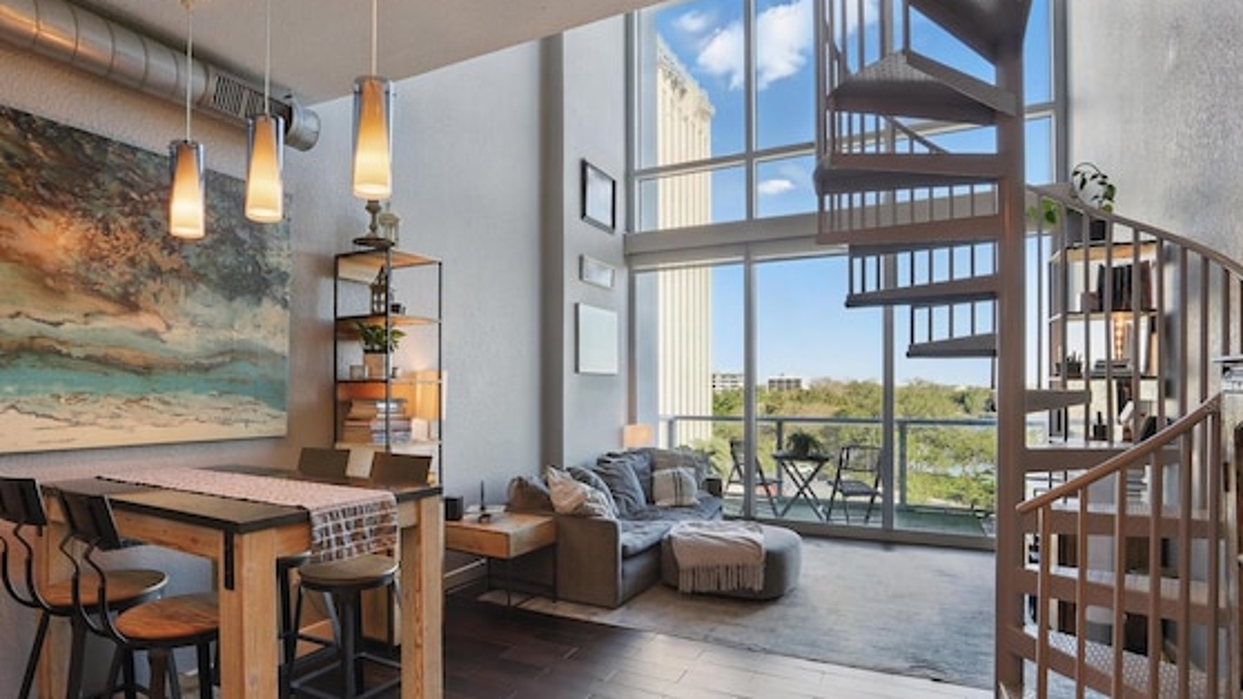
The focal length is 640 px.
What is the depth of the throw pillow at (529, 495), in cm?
422.7
